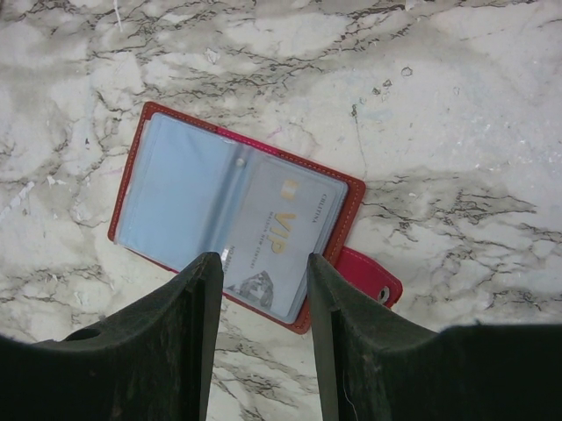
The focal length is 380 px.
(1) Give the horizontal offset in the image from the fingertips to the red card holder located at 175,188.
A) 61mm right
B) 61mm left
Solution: B) 61mm left
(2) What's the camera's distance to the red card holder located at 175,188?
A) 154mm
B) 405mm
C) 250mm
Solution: C) 250mm
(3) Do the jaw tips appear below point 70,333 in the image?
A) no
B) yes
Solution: A) no
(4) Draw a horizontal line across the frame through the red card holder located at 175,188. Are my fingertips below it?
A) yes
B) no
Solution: A) yes
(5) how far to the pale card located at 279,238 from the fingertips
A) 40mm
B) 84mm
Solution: B) 84mm
